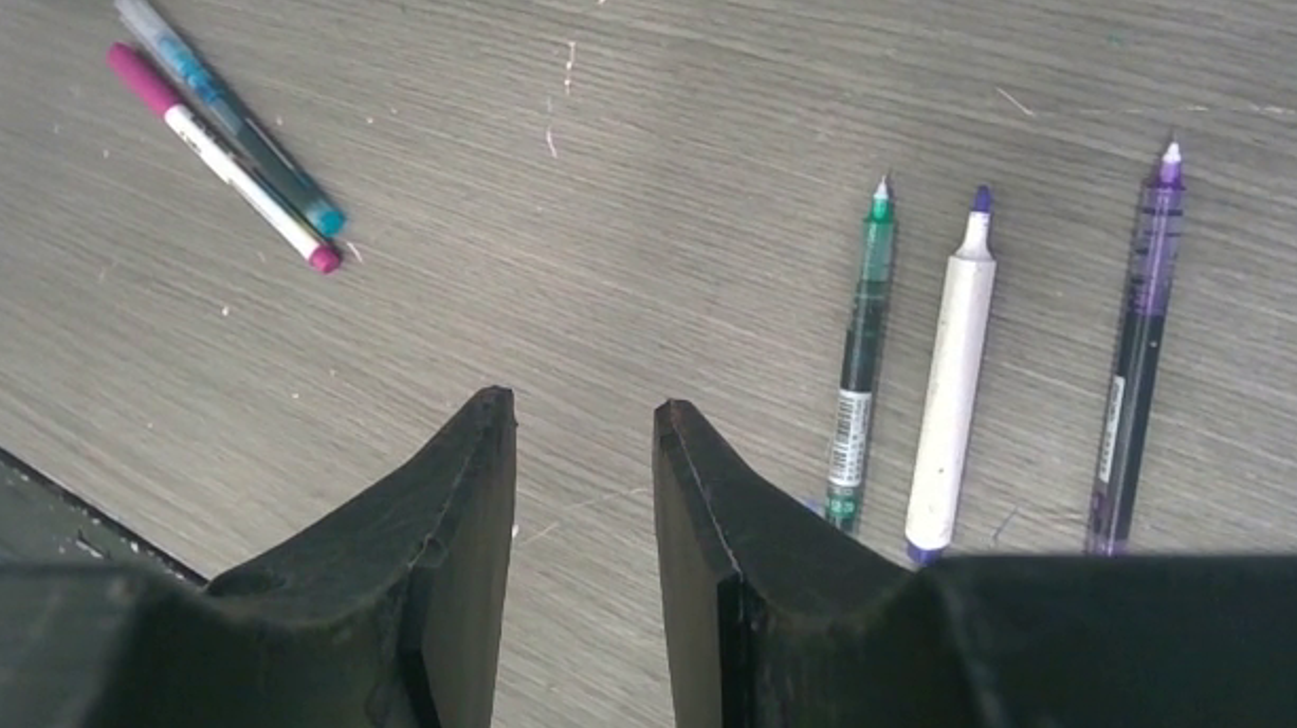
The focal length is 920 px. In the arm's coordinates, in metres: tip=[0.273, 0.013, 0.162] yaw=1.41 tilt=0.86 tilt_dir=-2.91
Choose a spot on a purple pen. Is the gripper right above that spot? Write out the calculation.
Purple pen: pixel (1160, 202)
Spot straight below the gripper: (783, 319)
Gap right in the image ≈ 0.100 m
Gap up in the image ≈ 0.037 m
Image right, in the arm's axes = (cos(yaw), sin(yaw)) = (cos(1.41), sin(1.41)) = (0.160, 0.987)
Image up, in the arm's axes = (-sin(yaw), cos(yaw)) = (-0.987, 0.160)
Move = gap right × image right + gap up × image up = 0.100 × (0.160, 0.987) + 0.037 × (-0.987, 0.160) = (-0.021, 0.105) m
Target = tip + move = (0.273, 0.013) + (-0.021, 0.105) = (0.252, 0.118) m
Distance to move = √((-0.021)² + 0.105²) = 0.107 m
Lined up (within 0.02 m)? 0.107 ≥ 0.02, so no
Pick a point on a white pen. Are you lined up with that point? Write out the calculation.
White pen: pixel (125, 62)
Spot straight below the gripper: (783, 319)
Gap right in the image ≈ -0.277 m
Gap up in the image ≈ 0.096 m
Image right, in the arm's axes = (cos(yaw), sin(yaw)) = (cos(1.41), sin(1.41)) = (0.160, 0.987)
Image up, in the arm's axes = (-sin(yaw), cos(yaw)) = (-0.987, 0.160)
Move = gap right × image right + gap up × image up = -0.277 × (0.160, 0.987) + 0.096 × (-0.987, 0.160) = (-0.139, -0.258) m
Target = tip + move = (0.273, 0.013) + (-0.139, -0.258) = (0.134, -0.245) m
Distance to move = √((-0.139)² + (-0.258)²) = 0.293 m
Lined up (within 0.02 m)? 0.293 ≥ 0.02, so no
